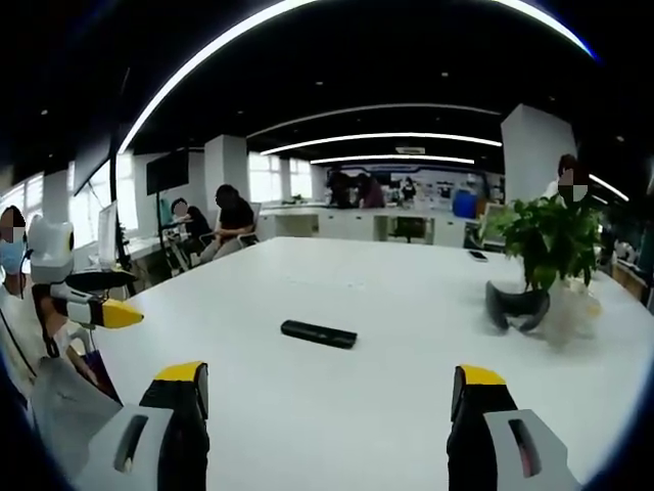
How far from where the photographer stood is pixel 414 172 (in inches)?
171.80

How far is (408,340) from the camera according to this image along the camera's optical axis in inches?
14.46

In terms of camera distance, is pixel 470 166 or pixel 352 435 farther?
pixel 470 166

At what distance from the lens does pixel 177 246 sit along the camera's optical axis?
187.2cm

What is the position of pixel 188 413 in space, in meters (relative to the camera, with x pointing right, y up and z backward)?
(-0.055, -0.059, -0.056)

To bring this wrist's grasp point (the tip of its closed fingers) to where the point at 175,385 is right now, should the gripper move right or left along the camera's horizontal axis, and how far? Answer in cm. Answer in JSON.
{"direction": "left", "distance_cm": 8.1}

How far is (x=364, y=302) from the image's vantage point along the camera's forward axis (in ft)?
1.706

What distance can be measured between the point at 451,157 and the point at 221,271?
5.196m

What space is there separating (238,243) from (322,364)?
1.983m

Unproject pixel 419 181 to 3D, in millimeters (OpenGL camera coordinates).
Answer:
(2036, 1835, -4276)

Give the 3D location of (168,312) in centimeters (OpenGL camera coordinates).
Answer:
(-44.1, -13.4, -46.4)

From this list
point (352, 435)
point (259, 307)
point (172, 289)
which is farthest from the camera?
point (172, 289)

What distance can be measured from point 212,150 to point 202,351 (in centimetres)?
414.4

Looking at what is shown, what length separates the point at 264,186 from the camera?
14.790 ft

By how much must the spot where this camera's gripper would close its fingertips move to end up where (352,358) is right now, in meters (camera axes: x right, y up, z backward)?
(0.028, -0.103, -0.207)

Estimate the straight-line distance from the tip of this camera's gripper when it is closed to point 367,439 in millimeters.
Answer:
168

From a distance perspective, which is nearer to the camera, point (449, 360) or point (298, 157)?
point (449, 360)

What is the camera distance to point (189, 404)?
0.061 metres

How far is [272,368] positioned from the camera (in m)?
0.315

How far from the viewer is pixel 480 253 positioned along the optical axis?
86.1cm

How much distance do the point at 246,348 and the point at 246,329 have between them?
0.062 metres

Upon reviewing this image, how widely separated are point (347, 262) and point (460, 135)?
13.392 feet

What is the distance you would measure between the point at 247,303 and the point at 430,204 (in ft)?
10.324

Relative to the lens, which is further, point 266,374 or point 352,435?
point 266,374

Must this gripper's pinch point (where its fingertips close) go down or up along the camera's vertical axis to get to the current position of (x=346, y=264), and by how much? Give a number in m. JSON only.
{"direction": "up", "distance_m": 0.052}

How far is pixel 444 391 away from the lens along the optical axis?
0.241 metres

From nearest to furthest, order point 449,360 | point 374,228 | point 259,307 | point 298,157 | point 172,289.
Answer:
point 449,360 → point 259,307 → point 172,289 → point 374,228 → point 298,157
